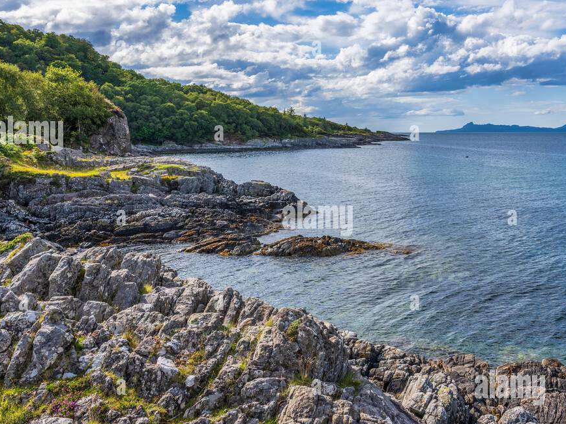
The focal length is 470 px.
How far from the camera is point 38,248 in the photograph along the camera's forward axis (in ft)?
97.0

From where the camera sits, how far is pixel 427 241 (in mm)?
61354

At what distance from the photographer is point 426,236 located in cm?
6460

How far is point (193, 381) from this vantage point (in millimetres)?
18788

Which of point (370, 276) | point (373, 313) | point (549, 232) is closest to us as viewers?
point (373, 313)

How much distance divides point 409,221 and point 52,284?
57.9m

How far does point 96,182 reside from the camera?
75.9 m

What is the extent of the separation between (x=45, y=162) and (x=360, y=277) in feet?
191

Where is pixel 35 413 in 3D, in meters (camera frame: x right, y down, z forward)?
(-8.90, 7.32, 17.16)

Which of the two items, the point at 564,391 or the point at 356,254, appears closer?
the point at 564,391

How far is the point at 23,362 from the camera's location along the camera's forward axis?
62.9ft

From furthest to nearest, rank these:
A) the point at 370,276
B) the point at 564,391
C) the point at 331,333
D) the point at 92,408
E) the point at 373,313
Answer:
1. the point at 370,276
2. the point at 373,313
3. the point at 564,391
4. the point at 331,333
5. the point at 92,408

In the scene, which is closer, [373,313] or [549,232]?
[373,313]

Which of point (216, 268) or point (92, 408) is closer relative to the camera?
point (92, 408)

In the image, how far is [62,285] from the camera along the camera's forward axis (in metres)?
26.2

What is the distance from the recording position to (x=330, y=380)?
19.3 m

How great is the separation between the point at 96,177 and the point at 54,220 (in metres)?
12.1

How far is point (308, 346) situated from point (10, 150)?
73144mm

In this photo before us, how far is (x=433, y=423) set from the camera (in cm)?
2025

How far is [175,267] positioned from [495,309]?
1315 inches

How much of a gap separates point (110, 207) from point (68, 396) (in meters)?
56.6

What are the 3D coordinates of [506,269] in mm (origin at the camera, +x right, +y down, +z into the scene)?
(24200, 6198, 48961)

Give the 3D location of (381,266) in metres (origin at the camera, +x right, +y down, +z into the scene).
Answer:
(11.15, 6.15, 52.24)
